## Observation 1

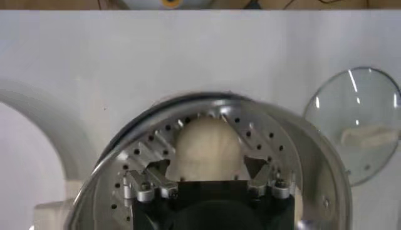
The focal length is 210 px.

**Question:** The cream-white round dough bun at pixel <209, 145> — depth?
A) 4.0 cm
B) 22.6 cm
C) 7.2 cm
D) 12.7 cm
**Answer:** B

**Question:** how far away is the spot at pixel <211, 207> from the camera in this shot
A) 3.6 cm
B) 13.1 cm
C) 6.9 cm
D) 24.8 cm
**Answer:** B

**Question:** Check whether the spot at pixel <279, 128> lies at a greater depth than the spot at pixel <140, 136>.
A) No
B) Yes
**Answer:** B

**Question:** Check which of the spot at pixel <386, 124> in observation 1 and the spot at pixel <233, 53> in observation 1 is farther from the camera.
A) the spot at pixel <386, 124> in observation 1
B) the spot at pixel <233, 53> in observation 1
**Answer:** A

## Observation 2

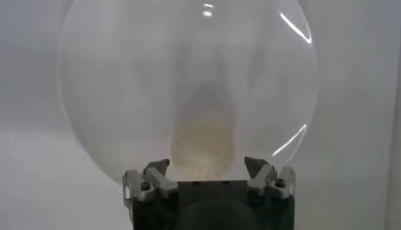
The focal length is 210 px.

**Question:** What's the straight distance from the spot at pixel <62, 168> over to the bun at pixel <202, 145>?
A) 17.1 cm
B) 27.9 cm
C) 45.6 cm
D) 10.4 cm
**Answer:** A

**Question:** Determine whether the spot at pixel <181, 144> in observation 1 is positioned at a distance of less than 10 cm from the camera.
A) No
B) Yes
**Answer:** A

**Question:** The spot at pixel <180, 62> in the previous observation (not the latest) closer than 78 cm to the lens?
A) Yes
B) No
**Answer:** A

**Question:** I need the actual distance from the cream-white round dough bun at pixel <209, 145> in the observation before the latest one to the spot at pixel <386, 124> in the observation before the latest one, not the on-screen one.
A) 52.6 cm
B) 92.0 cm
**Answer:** A

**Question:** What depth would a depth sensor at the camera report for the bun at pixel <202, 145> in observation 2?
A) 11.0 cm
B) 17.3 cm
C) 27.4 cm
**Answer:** C

